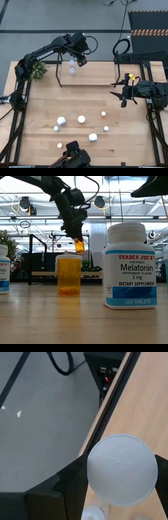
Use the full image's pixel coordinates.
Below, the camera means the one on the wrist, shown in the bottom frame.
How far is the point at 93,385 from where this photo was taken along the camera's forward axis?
122.7 cm

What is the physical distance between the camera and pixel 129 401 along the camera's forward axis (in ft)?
0.790

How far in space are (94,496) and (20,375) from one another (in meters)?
1.481

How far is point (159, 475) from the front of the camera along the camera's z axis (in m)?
0.086

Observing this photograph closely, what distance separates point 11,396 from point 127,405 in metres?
1.415

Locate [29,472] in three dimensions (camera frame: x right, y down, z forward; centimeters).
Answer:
(-42.4, 28.7, 126.6)

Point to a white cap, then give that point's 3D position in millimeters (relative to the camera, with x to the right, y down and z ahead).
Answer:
[96,452], at (8, 10, 92)

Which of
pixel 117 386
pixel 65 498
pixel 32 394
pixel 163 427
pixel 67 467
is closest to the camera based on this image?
pixel 65 498

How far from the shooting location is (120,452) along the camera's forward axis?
0.293ft

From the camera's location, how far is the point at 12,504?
0.125ft

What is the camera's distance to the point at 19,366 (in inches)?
57.58

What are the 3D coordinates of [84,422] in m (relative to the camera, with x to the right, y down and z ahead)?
(0.007, -0.108, 1.202)

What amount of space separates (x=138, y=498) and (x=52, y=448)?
46.84 inches

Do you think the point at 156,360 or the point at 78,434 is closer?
the point at 156,360

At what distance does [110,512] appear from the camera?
222 millimetres

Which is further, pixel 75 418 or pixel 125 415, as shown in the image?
pixel 75 418

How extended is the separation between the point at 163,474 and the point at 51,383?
4.524 feet

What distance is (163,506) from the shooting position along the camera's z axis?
3.22 inches
